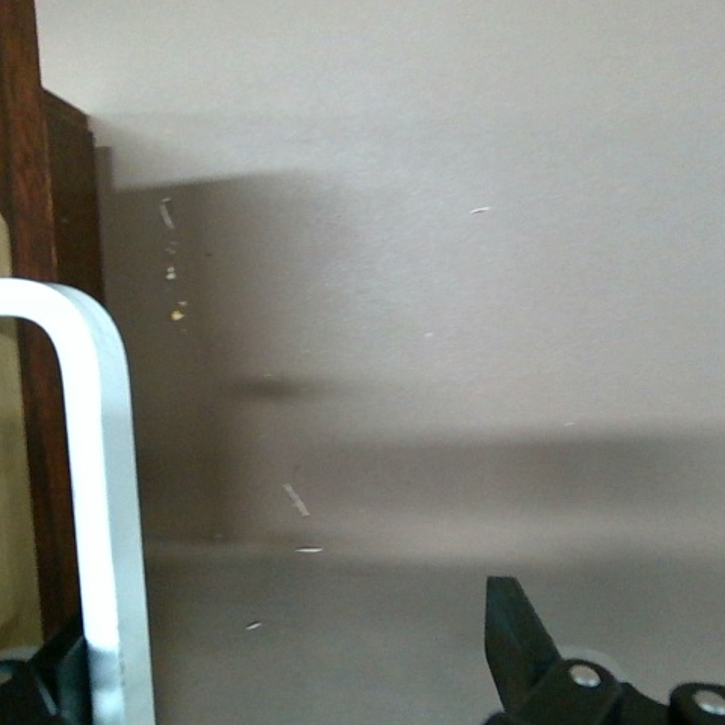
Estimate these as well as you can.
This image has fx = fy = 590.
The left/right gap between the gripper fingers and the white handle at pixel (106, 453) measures 3.6 centimetres left.
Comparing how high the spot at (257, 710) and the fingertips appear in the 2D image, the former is lower.
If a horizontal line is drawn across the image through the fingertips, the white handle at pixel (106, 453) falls above it.
